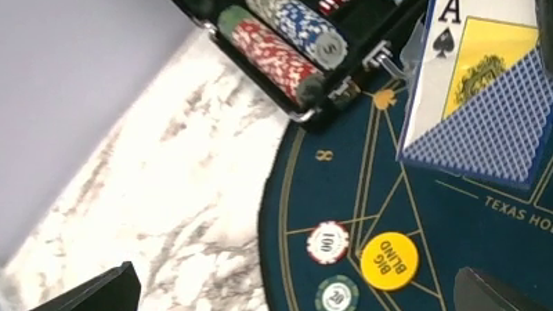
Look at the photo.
The camera depth at the green chip at pixel x=338, y=292 is 47.1 cm.
The lateral correction needed for the green chip at pixel x=338, y=292 is to the right.
